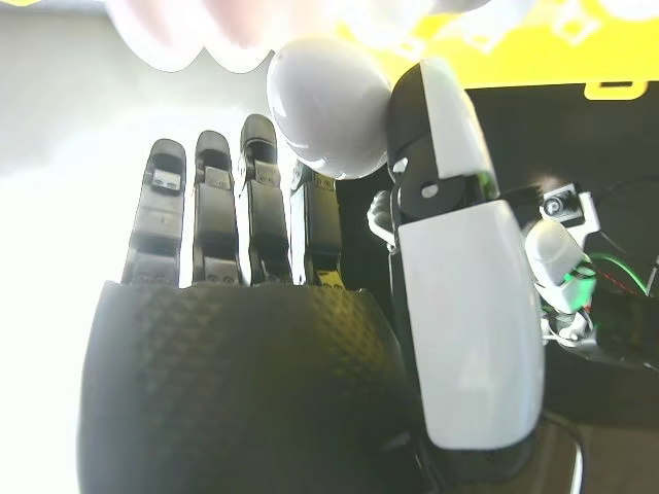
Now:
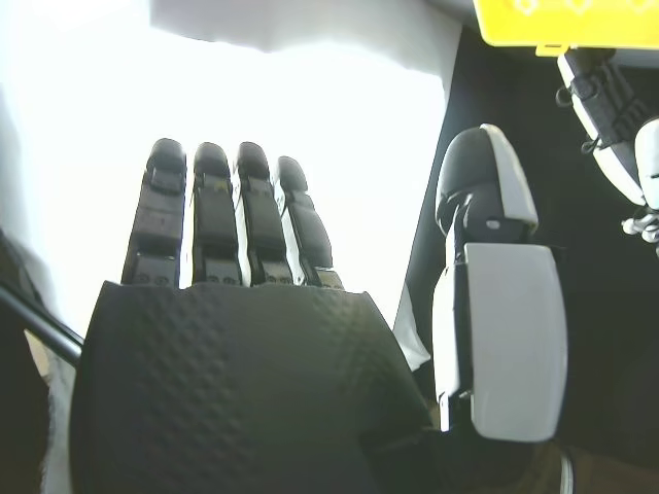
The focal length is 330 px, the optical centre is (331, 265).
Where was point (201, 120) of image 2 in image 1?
[37, 281]
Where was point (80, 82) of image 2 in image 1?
out of view
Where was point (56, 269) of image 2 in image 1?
out of view
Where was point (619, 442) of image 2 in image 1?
[620, 413]
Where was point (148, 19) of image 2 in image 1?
out of view
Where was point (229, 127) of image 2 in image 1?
[75, 273]
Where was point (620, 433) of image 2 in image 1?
[619, 405]
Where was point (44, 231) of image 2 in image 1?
out of view
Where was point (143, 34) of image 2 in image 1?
out of view
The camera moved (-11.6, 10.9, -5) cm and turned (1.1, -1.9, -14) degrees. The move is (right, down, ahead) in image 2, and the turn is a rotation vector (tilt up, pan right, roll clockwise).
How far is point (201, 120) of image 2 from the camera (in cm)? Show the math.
Same point in image 1: (37, 281)
Lens distortion: too large to triangulate
Estimated depth ≈ 34.1 cm
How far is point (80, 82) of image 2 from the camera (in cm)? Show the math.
Same point in image 1: out of view, so can't triangulate
Estimated depth ≈ 27.3 cm
